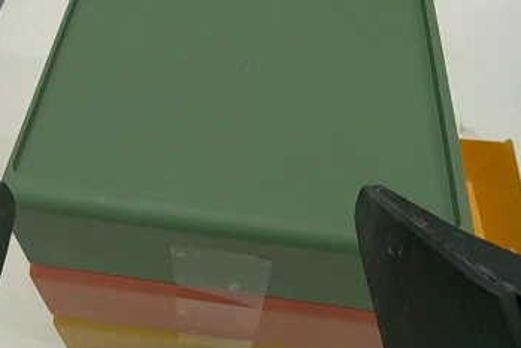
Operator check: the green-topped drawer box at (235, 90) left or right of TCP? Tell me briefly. Easy: right.
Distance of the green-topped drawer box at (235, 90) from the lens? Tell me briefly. 0.280 m or so.
